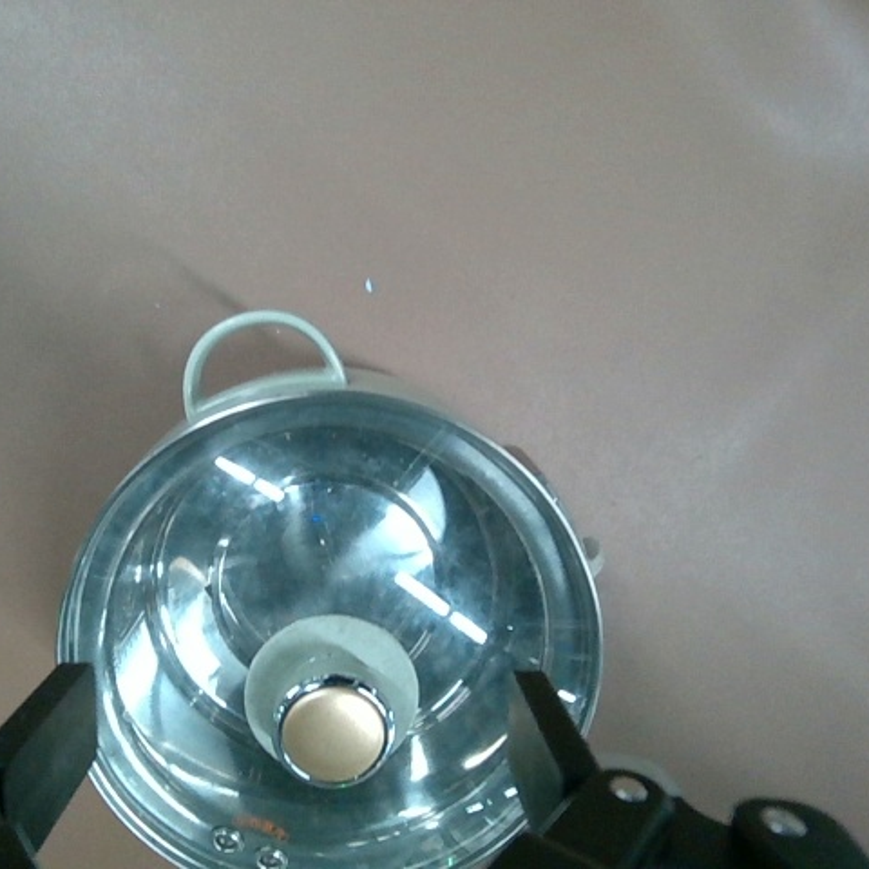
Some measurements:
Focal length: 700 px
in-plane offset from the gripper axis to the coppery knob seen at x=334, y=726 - right by 0.005 meters, down by 0.046 meters
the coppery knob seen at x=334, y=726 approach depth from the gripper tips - 0.081 meters
